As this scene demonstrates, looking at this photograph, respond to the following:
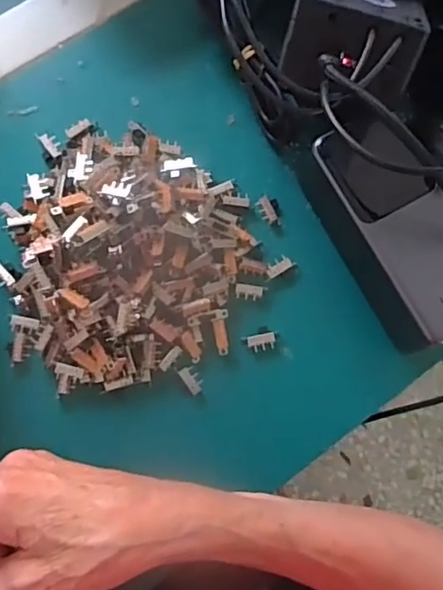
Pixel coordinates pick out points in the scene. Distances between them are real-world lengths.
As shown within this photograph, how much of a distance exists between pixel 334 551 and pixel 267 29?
287mm

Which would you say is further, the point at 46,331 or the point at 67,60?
the point at 67,60

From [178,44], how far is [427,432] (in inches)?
37.18

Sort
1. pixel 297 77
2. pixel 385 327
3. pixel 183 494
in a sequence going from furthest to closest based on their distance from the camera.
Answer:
pixel 385 327, pixel 297 77, pixel 183 494

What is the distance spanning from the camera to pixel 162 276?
0.322 meters

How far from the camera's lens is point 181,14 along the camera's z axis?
0.375 meters

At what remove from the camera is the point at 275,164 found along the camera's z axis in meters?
0.356

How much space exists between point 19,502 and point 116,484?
42mm

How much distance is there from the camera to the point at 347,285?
34.7 centimetres

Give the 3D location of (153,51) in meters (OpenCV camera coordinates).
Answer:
(-0.044, -0.156, 0.372)

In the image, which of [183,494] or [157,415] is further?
[157,415]

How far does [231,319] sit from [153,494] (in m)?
0.110

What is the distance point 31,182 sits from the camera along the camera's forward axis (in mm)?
340

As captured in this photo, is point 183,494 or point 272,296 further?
point 272,296

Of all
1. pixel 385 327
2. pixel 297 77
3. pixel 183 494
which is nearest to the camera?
pixel 183 494

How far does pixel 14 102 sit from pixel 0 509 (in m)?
0.241

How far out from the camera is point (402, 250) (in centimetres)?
30.4

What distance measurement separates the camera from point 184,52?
37.0 cm

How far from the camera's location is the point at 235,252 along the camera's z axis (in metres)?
0.343

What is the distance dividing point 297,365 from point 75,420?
0.429 feet

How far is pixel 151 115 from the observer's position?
36.3 centimetres

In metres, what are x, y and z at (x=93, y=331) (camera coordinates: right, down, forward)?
(-0.069, 0.020, 0.317)

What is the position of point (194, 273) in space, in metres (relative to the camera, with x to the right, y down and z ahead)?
(-0.015, -0.012, 0.330)
